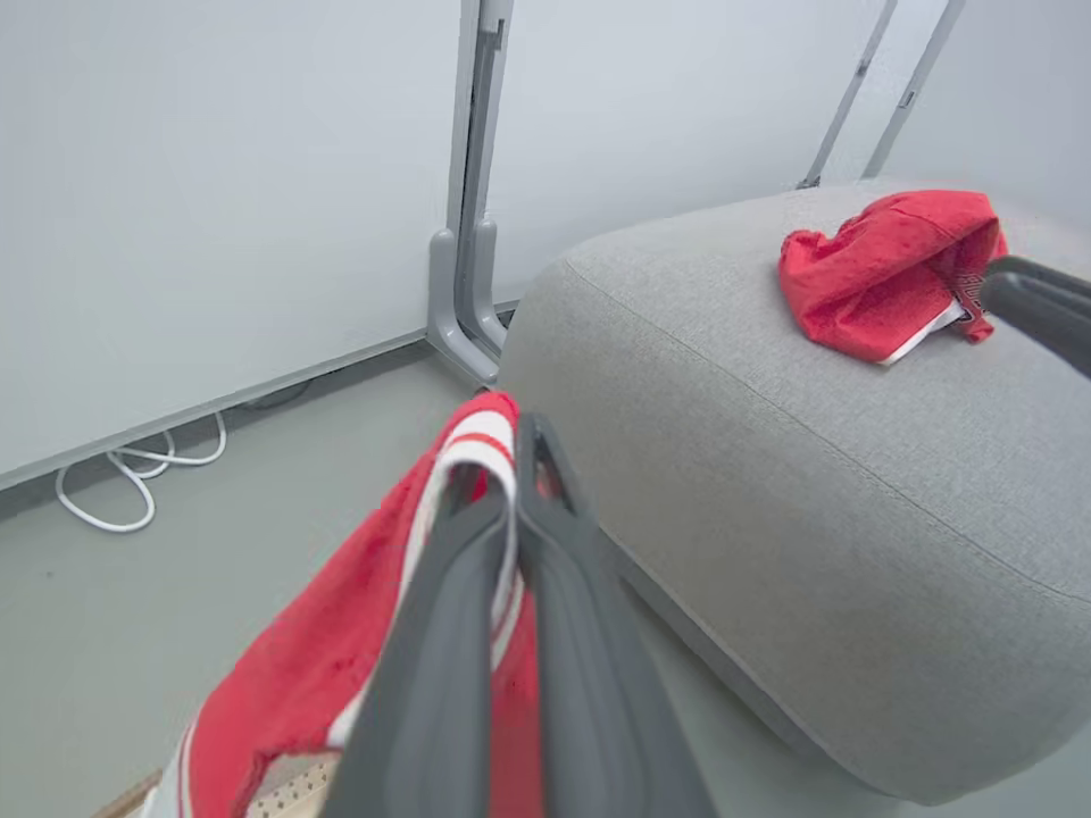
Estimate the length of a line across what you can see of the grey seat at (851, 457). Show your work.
Real size ≈ 36.3 cm
Edges: (682, 635), (962, 341)
Size in pixels = √((962 - 682)² + (635 - 341)²) = 406 px
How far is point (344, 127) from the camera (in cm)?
61.6
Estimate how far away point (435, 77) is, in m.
0.654
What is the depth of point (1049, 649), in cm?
31.5
